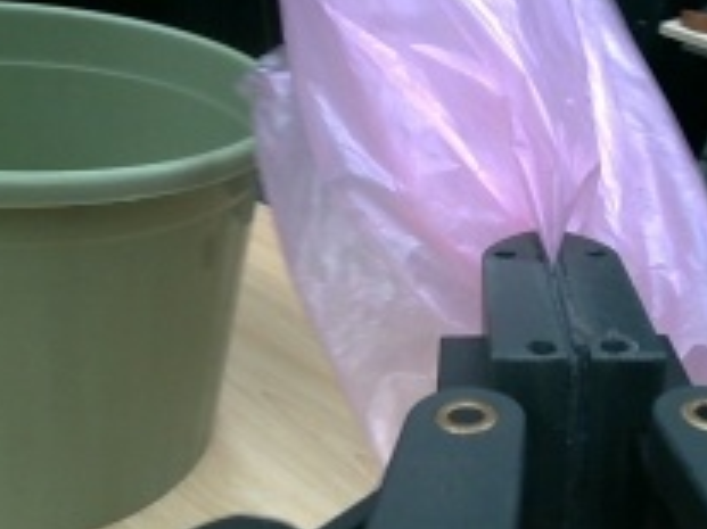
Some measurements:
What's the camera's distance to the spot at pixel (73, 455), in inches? It's about 13.7 in away.
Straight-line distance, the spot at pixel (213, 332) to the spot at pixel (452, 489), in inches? roughly 12.4 in
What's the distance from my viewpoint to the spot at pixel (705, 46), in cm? I'd say 137.3 cm.
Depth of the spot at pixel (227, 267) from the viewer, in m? 0.346 m or so.
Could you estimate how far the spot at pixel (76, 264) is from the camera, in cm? Roughly 28.8 cm from the viewpoint.
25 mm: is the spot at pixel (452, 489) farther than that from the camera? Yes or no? Yes.
